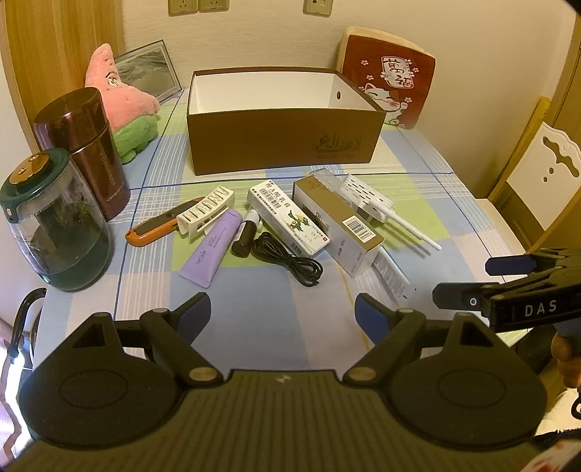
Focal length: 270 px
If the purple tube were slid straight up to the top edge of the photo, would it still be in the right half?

no

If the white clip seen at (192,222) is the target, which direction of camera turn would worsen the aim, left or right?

right

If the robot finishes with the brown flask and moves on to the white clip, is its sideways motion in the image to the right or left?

right

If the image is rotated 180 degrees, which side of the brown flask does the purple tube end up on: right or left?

left

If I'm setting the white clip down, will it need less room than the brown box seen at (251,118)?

yes

